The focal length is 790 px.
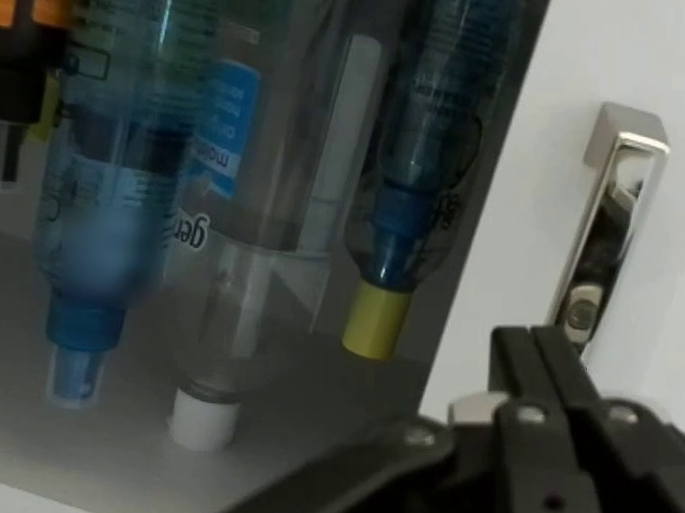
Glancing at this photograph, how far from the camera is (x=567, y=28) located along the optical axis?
0.20 m

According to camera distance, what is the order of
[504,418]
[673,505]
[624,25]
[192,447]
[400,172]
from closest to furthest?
1. [673,505]
2. [504,418]
3. [624,25]
4. [400,172]
5. [192,447]

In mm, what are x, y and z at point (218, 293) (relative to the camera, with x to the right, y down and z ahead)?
(-50, 15, 325)

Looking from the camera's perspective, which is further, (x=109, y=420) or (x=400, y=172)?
(x=109, y=420)

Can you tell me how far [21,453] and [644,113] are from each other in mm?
276

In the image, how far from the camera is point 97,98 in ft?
0.89

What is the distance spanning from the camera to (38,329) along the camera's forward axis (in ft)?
1.46

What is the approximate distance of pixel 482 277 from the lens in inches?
8.64

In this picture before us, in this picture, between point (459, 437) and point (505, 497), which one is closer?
point (505, 497)

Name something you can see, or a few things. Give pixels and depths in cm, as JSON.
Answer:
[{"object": "shiny metal handle", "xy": [612, 209], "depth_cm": 18.4}, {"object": "white cap", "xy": [204, 423], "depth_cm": 36.6}, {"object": "blue spray bottle", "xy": [111, 225], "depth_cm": 28.0}, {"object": "orange label", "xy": [7, 1], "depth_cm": 26.3}, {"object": "yellow cap", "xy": [378, 321], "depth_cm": 35.0}]

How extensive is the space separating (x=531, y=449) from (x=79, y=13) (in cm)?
22.2

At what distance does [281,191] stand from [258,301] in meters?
0.05

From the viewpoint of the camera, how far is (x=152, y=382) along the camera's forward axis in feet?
1.37

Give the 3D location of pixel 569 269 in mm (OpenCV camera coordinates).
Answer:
(56, 3, 193)

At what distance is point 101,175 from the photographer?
276mm

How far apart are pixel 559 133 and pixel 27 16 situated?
0.576ft

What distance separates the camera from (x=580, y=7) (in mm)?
204

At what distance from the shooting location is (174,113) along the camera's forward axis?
283 mm
